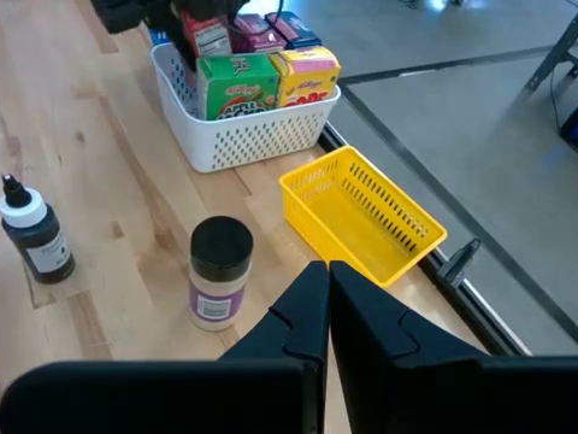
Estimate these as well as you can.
In this image, the depth of the bin at pixel (237, 142) is roughly 433 mm.
The estimated depth of the green box at pixel (237, 83) from the camera is 383 mm.
Depth-wise, the yellow box at pixel (307, 74) exceeds the spot at (324, 292) by 327 mm.
The depth at the spot at (562, 191) is 1977 mm.
Relative to the camera, the spot at (19, 338) sits at a depth of 317 mm.
Measured from the camera, the spot at (558, 28) is 3404 mm away.
From the bin at pixel (237, 142) to the spot at (324, 292) it is 367 mm.
The estimated distance from the spot at (558, 28) to the yellow box at pixel (307, 74) is 4110 mm.
